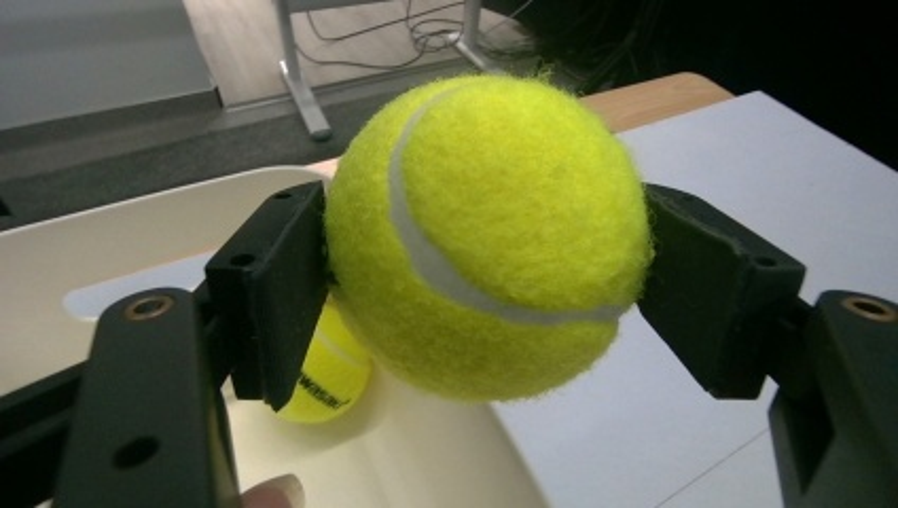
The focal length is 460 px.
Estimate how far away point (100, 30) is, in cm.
141.5
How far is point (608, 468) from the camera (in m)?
0.272
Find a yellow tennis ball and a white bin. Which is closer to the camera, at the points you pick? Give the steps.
Yellow tennis ball: at (488, 231), depth ≈ 8.3 cm
White bin: at (96, 255), depth ≈ 19.9 cm
Compare the depths: 8.3 < 19.9
Closer to the camera: yellow tennis ball
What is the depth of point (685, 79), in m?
0.659
